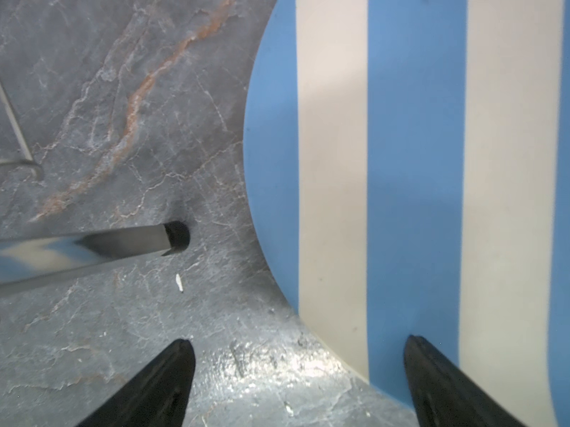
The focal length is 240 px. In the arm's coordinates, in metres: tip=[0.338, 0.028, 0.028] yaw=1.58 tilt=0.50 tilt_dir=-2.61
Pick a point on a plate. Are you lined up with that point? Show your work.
Plate: pixel (419, 167)
Going straight down, the gripper lands at: (305, 325)
Error right in the image ≈ 0.047 m
Error up in the image ≈ 0.068 m
Image right, in the arm's axes = (cos(yaw), sin(yaw)) = (cos(1.58), sin(1.58)) = (-0.009, 1.000)
Image up, in the arm's axes = (-sin(yaw), cos(yaw)) = (-1.000, -0.009)
Move = error right · image right + error up · image up = 0.047 · (-0.009, 1.000) + 0.068 · (-1.000, -0.009) = (-0.068, 0.046) m
Target = tip + move = (0.338, 0.028) + (-0.068, 0.046) = (0.270, 0.074) m
Length of the move = √((-0.068)² + 0.046²) = 0.082 m
Lined up (within 0.02 m)? 0.082 ≥ 0.02, so no
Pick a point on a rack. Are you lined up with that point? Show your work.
Rack: pixel (85, 246)
Going straight down, the gripper lands at: (305, 325)
Error right in the image ≈ -0.064 m
Error up in the image ≈ 0.042 m
Image right, in the arm's axes = (cos(yaw), sin(yaw)) = (cos(1.58), sin(1.58)) = (-0.009, 1.000)
Image up, in the arm's axes = (-sin(yaw), cos(yaw)) = (-1.000, -0.009)
Move = error right · image right + error up · image up = -0.064 · (-0.009, 1.000) + 0.042 · (-1.000, -0.009) = (-0.041, -0.064) m
Target = tip + move = (0.338, 0.028) + (-0.041, -0.064) = (0.297, -0.036) m
Length of the move = √((-0.041)² + (-0.064)²) = 0.076 m
Lined up (within 0.02 m)? 0.076 ≥ 0.02, so no
